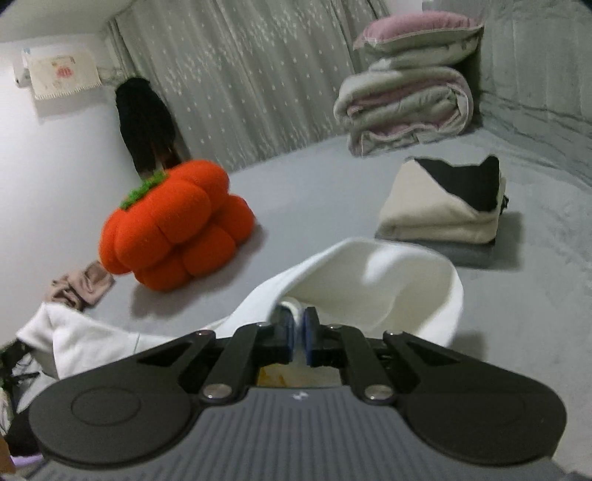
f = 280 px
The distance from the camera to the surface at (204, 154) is 244.3 centimetres.
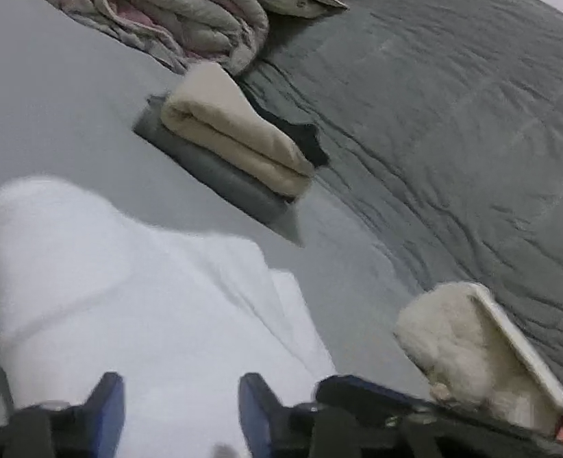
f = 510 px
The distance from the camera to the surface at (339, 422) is 10.5 centimetres.
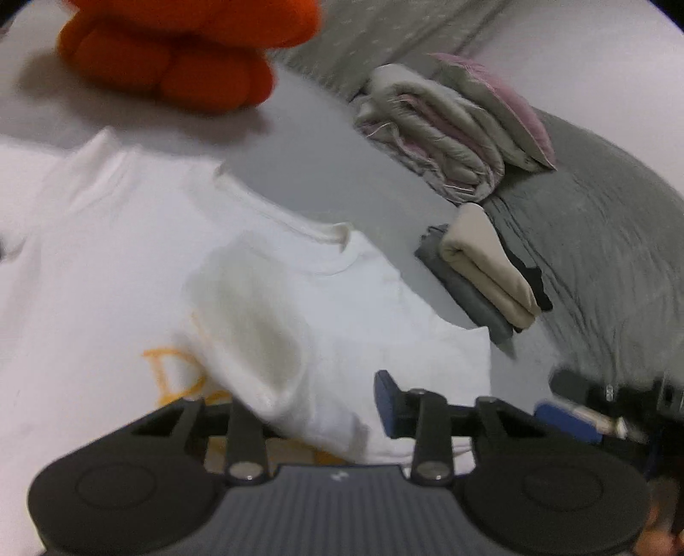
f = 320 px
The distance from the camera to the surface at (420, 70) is 181.3 centimetres.
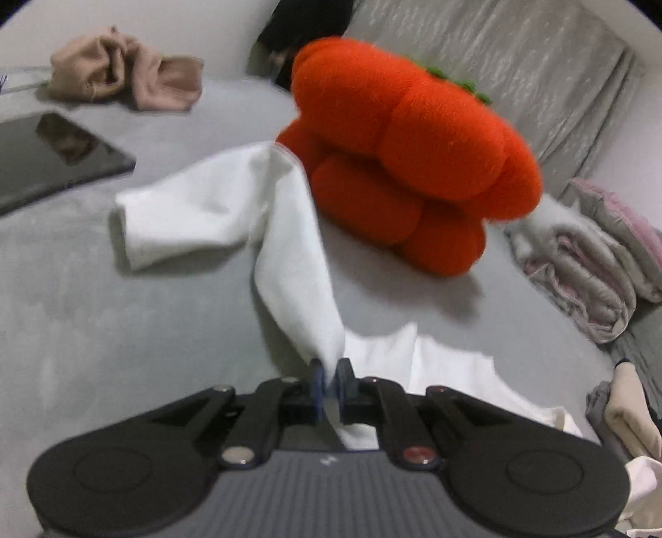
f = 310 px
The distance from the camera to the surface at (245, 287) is 20.7 centimetres.
